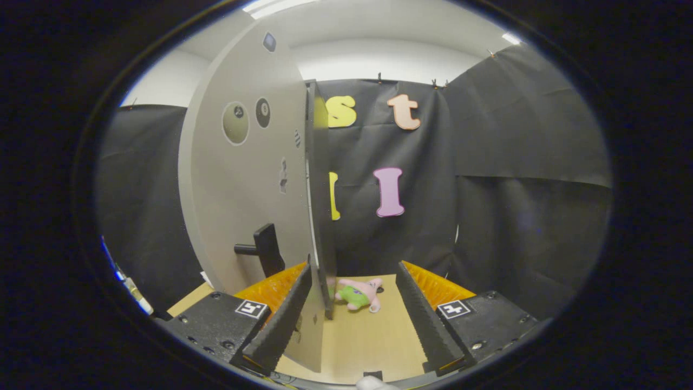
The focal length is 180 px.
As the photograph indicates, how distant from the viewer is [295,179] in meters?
0.390

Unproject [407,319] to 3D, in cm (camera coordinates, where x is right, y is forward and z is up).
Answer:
(23.3, 55.3, -55.7)

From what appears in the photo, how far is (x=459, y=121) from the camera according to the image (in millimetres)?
844

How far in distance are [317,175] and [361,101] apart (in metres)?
0.815

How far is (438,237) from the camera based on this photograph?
105.0cm

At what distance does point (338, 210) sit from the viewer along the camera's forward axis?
104.9 centimetres

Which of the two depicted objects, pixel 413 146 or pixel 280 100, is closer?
pixel 280 100

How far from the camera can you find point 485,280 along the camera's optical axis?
699mm

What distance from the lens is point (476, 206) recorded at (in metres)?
0.838

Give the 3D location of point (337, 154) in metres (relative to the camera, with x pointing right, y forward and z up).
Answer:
(-0.083, 1.004, 0.323)

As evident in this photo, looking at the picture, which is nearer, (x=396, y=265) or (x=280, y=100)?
(x=280, y=100)

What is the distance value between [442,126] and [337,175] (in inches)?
30.80

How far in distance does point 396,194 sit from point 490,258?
0.716m

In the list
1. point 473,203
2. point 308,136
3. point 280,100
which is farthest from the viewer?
point 473,203

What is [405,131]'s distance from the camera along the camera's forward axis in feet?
3.214

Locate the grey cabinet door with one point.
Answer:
(243,206)

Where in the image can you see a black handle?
(265,249)

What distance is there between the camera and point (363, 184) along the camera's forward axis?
1027mm

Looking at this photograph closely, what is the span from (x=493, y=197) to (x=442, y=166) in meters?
0.401
